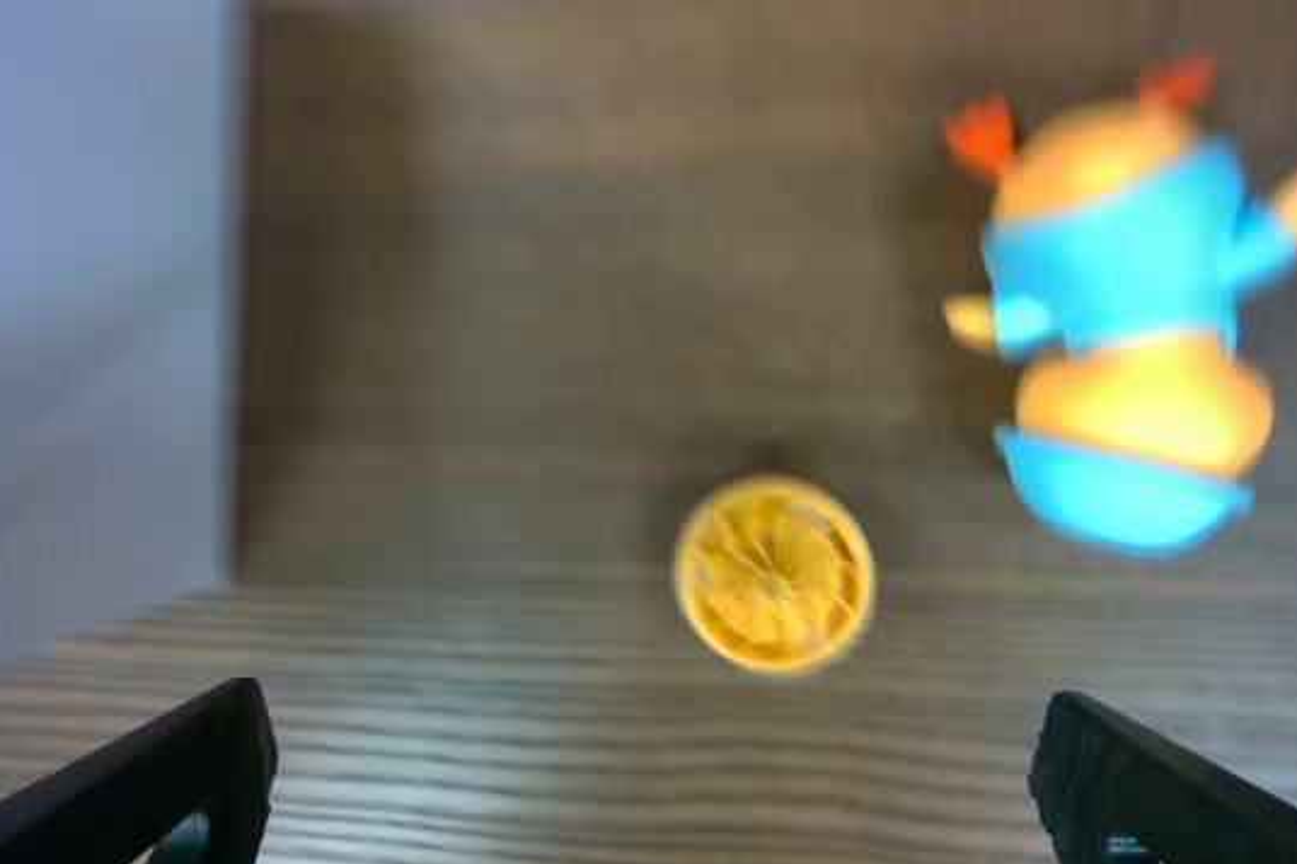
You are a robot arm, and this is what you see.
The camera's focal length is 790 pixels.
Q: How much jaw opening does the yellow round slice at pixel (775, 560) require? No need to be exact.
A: Around 5 centimeters.
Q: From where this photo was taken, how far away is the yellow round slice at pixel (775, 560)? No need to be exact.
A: Around 20 centimeters.
